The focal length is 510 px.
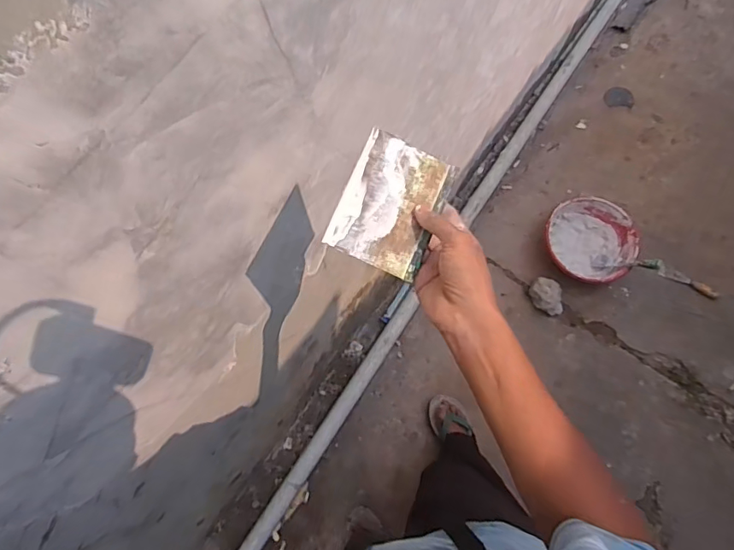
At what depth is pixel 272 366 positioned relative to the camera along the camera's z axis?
0.951 m

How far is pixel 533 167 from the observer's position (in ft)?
5.297

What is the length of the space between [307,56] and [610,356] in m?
1.263

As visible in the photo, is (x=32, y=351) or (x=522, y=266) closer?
(x=32, y=351)

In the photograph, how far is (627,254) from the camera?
1464 millimetres

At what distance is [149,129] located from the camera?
1.242ft

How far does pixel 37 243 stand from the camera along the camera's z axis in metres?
0.354

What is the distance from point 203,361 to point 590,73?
1636 mm

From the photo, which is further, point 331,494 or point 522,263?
point 522,263

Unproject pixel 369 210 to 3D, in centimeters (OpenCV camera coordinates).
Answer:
(0.2, -5.7, 45.7)

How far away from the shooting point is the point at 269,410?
111.0 cm

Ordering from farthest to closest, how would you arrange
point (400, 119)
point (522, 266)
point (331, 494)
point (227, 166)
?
1. point (522, 266)
2. point (331, 494)
3. point (400, 119)
4. point (227, 166)

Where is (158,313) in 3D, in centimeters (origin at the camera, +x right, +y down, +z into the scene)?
(-21.3, 3.9, 52.4)

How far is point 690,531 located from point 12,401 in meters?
1.552

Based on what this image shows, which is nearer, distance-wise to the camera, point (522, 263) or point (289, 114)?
point (289, 114)

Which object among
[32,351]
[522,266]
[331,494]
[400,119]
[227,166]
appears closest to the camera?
[32,351]

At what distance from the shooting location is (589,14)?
68.60 inches

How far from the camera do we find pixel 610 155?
5.316 ft

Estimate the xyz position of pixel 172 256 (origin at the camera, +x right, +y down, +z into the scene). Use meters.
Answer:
(-0.186, -0.018, 0.490)

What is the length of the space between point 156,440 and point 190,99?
494 millimetres

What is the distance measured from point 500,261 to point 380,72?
3.247 feet

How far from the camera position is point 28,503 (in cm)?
52.4

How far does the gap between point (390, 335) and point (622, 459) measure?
66.4cm
